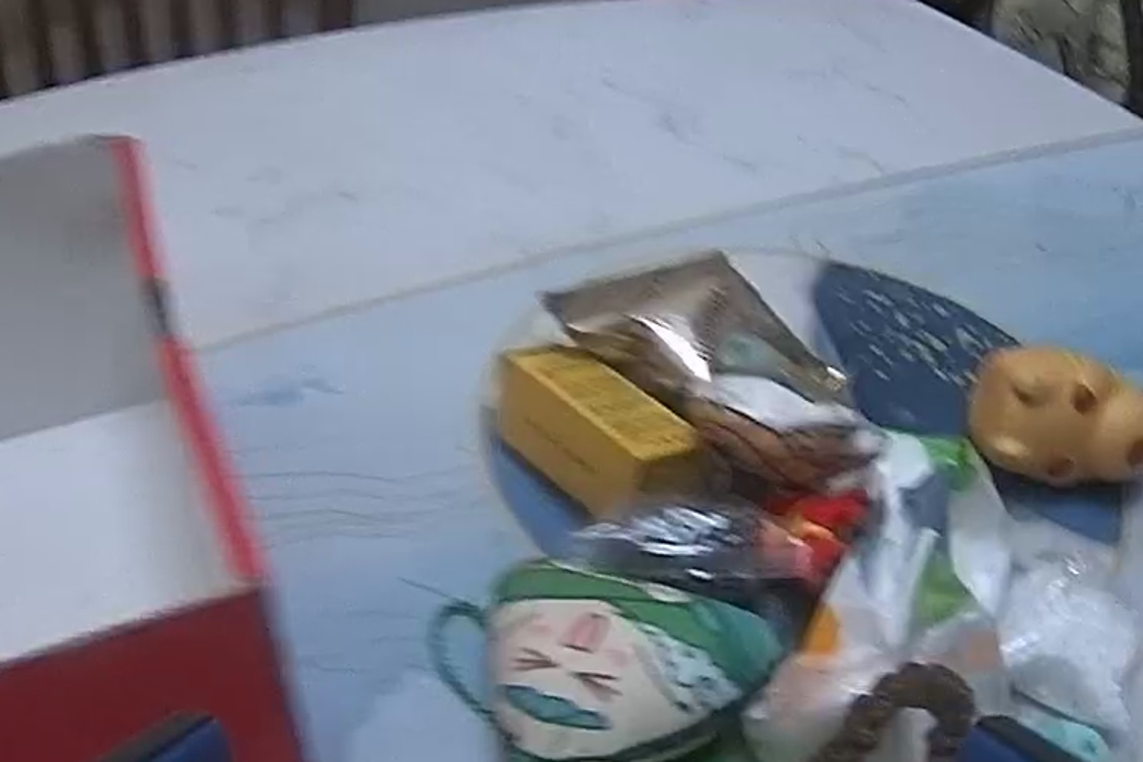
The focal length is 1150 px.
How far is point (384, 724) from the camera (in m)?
0.300
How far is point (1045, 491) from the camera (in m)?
0.392
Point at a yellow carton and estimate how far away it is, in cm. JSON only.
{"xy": [605, 441], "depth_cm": 34.4}
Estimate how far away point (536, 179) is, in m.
0.536
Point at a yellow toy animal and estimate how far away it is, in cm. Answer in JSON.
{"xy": [1047, 413], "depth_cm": 36.7}
